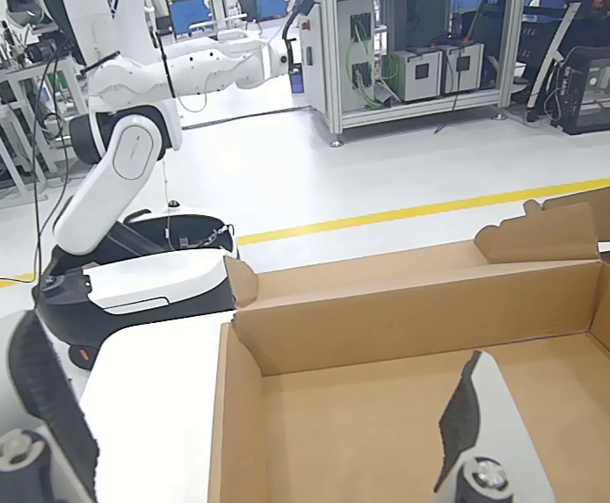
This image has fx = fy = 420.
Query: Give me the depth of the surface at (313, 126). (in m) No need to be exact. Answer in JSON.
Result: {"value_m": 3.3}
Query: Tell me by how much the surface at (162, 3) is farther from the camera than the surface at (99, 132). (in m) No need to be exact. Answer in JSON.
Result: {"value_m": 3.8}
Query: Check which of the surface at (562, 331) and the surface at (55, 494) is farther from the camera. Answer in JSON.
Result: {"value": "surface at (562, 331)"}
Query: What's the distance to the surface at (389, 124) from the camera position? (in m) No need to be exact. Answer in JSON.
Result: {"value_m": 3.3}
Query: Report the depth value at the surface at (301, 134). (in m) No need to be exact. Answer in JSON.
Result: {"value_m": 3.2}
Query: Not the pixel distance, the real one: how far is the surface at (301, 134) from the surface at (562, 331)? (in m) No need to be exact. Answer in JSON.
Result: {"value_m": 3.0}
